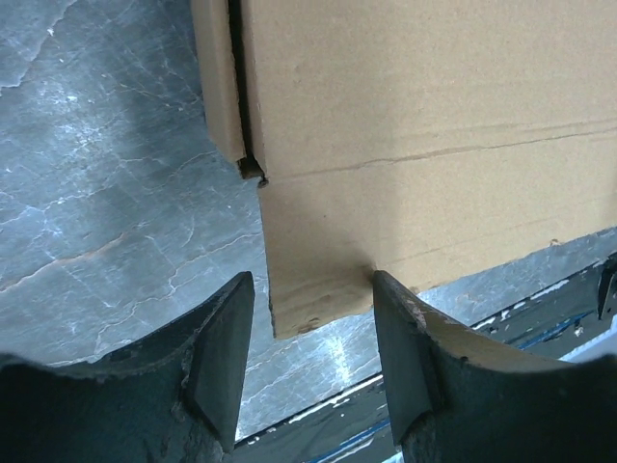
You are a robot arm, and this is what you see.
quick q: the spot at pixel column 109, row 199 under 9 in from the cam?
Answer: Yep
quick q: the spot at pixel column 142, row 212 under 20 in from the cam?
Answer: Yep
quick q: the spot at pixel column 40, row 351 under 10 in from the cam?
Answer: Yep
quick q: the spot at pixel column 437, row 117 under 9.7 in from the cam?
Answer: Yep
quick q: the spot at pixel column 367, row 62 under 3 in from the cam?
Answer: Nope
quick q: the spot at pixel column 435, row 73 under 9 in from the cam?
Answer: Yep
the depth at the spot at pixel column 440, row 104?
Answer: 5.2 in
